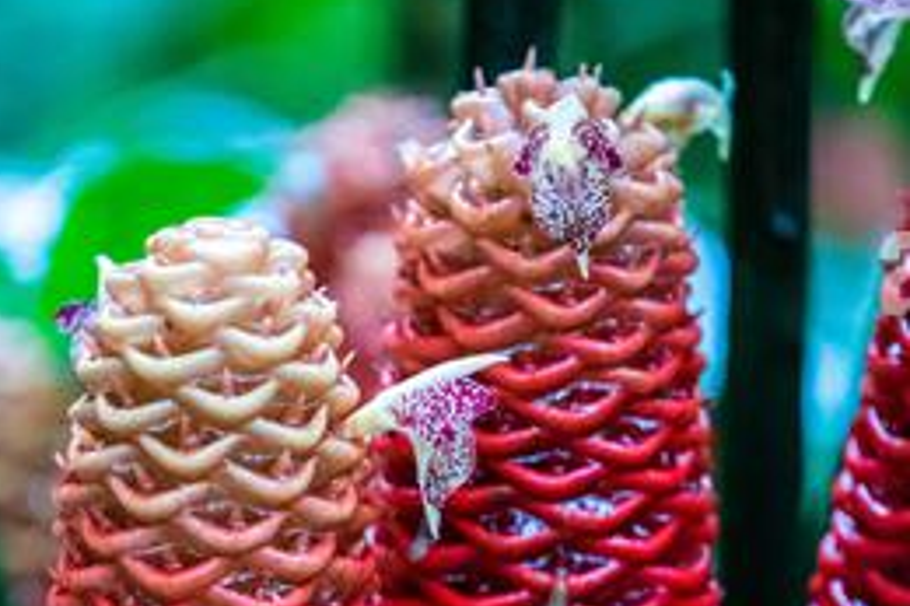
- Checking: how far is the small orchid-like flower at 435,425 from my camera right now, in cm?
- 65.2 centimeters.
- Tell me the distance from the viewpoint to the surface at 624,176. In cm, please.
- 66.5 centimeters.
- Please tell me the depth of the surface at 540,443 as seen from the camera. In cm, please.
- 66.8 centimeters.
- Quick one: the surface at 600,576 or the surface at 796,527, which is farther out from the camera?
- The surface at 796,527.
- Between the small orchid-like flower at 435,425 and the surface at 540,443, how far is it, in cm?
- 2.5 centimeters.
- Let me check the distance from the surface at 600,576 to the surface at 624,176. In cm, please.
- 7.1 centimeters.
